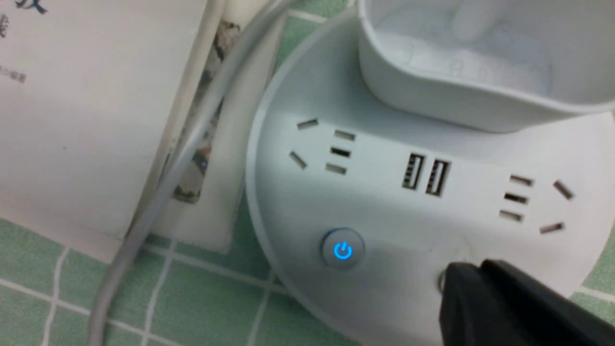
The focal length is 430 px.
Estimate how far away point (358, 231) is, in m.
0.16
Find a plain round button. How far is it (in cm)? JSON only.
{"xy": [342, 244], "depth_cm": 15.8}
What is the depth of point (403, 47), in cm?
15.9
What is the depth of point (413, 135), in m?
0.16
